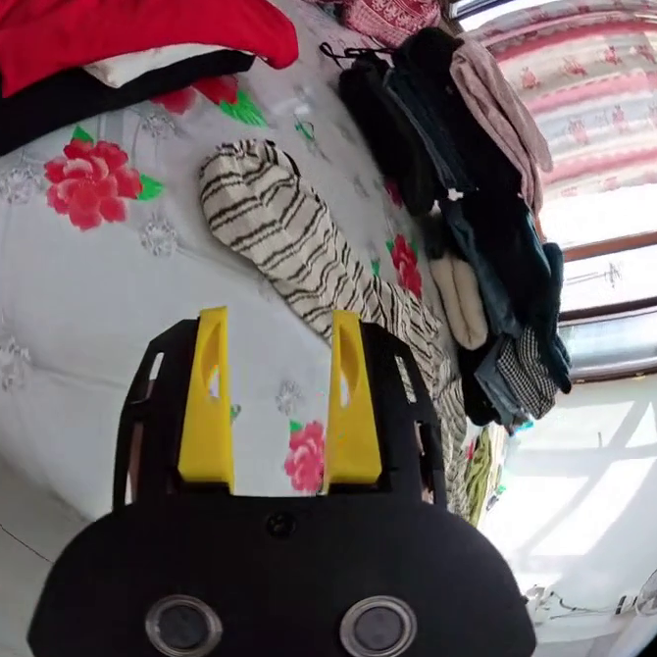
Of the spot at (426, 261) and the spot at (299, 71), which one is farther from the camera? spot at (426, 261)
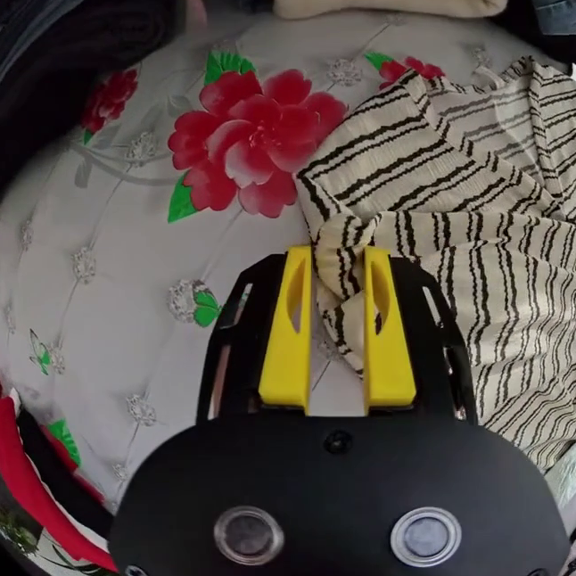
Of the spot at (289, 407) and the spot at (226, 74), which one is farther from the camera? spot at (226, 74)
